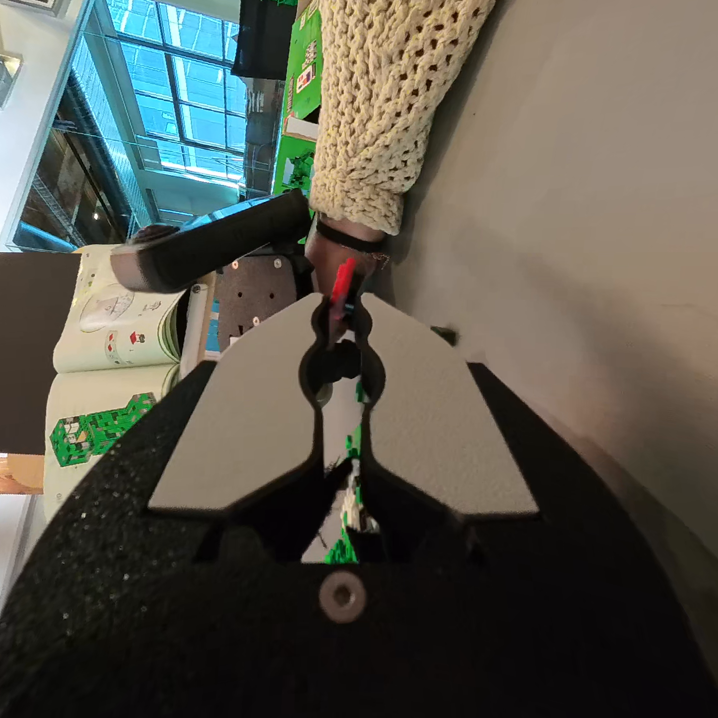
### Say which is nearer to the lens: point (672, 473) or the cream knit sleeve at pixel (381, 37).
Point (672, 473)

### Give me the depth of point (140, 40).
149.8 inches

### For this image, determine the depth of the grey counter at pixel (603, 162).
4.3 inches

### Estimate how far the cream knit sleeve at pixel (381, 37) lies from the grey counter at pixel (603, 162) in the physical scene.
5.2 inches

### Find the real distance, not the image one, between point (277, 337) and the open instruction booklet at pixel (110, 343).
18.7 inches

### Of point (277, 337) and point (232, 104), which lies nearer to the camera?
Point (277, 337)

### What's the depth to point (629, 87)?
4.0 inches

